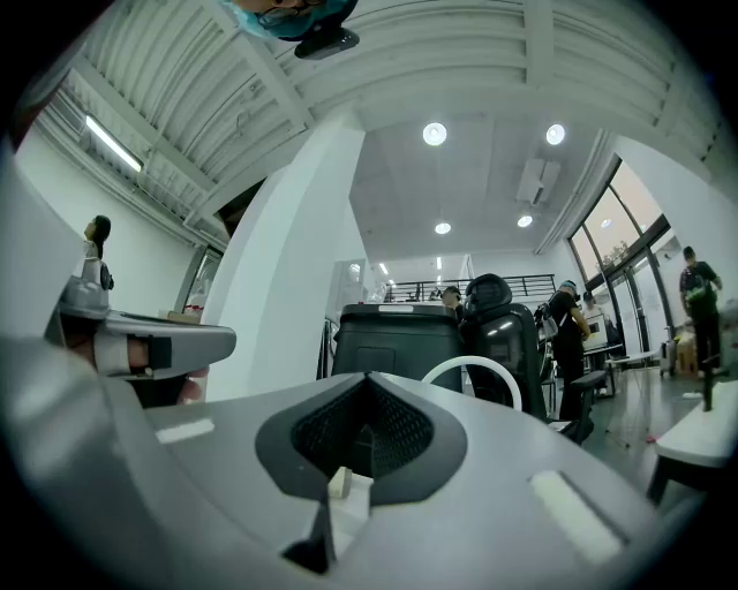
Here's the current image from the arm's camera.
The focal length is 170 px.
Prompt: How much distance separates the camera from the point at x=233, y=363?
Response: Maybe 1.1 feet.

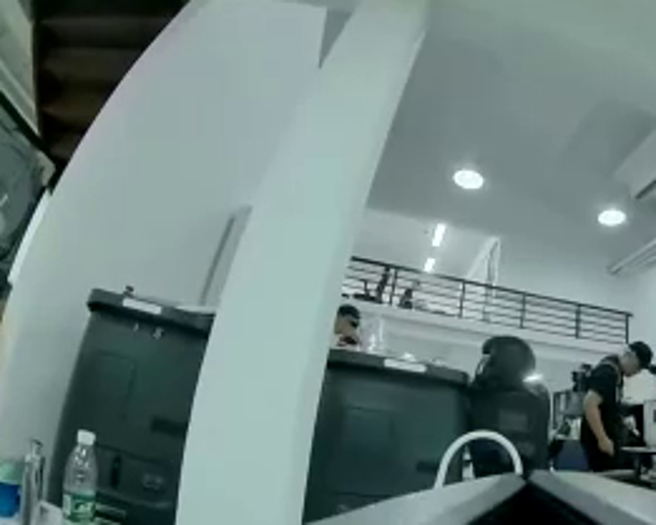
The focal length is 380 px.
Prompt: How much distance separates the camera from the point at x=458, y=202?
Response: Maybe 23.9 feet.

